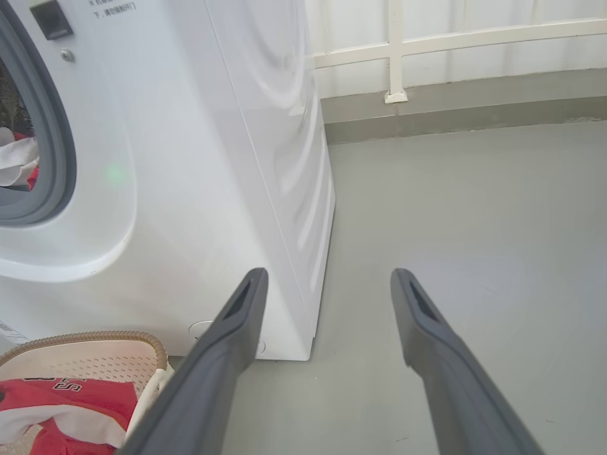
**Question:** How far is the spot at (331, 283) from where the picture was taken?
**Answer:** Approximately 0.534 metres.

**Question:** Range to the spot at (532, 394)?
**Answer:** Approximately 0.342 metres.

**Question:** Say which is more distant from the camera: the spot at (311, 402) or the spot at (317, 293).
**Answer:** The spot at (317, 293).

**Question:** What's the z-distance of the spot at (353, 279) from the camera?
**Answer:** Approximately 0.532 metres.

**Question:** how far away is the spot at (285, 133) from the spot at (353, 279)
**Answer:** Approximately 0.287 metres.

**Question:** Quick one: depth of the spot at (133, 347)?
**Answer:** Approximately 0.396 metres.

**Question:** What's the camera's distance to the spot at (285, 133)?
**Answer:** Approximately 0.355 metres.

